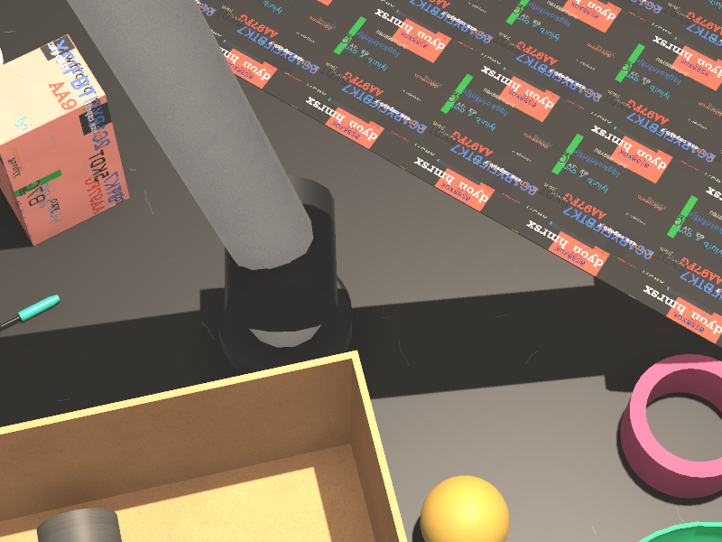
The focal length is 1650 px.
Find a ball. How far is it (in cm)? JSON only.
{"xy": [465, 512], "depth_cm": 120.1}
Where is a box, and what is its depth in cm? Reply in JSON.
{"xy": [56, 142], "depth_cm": 126.1}
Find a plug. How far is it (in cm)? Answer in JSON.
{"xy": [32, 310], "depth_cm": 133.4}
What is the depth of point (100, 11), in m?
0.887
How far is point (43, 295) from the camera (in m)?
1.348
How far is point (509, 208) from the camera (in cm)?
224.6
